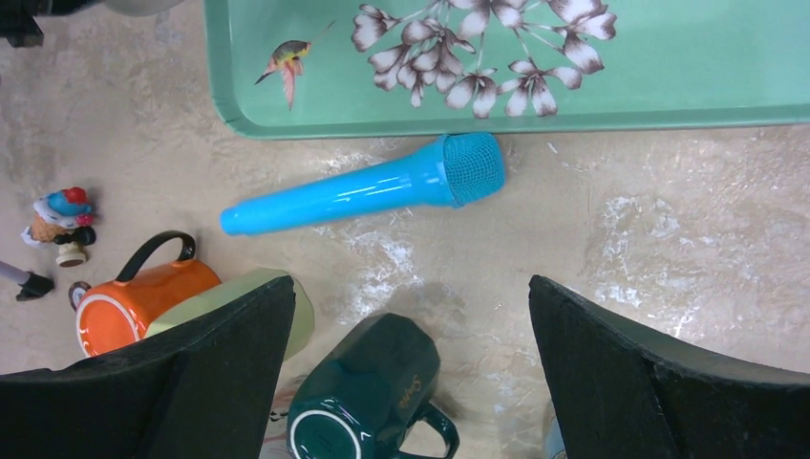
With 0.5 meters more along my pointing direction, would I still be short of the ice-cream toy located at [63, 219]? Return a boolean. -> false
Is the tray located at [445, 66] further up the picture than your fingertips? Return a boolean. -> true
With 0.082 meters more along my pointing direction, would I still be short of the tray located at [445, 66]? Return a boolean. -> true
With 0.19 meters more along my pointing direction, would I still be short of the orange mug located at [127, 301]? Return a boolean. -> false
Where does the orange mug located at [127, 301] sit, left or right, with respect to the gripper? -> left
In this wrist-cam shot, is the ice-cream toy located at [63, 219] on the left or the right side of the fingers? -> left
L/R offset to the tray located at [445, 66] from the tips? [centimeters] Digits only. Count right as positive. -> 2.5
